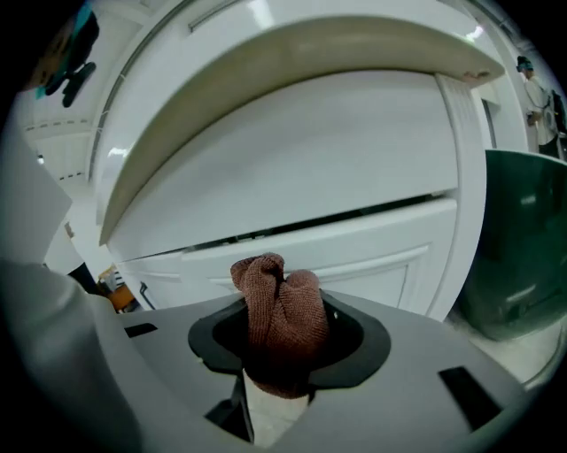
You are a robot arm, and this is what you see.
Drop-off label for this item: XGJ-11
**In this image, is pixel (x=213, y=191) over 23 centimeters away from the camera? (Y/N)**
N.

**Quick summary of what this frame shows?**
A fisheye wrist-camera view of a gripper with a bunched brown cloth at its jaws, facing white cabinet-like panels with a dark green container off to the right.

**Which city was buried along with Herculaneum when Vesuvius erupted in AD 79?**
Pompeii

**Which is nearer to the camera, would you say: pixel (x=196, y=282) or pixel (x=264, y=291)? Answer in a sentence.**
Out of pixel (x=196, y=282) and pixel (x=264, y=291), closest to the camera is pixel (x=264, y=291).

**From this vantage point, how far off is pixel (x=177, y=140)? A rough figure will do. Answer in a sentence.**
The depth of pixel (x=177, y=140) is 7 centimeters.

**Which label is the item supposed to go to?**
It should go to XGJ-11.

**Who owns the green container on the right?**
Can't tell who owns it from a photo.

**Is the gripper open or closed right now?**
It looks closed on a bunched piece of fabric.

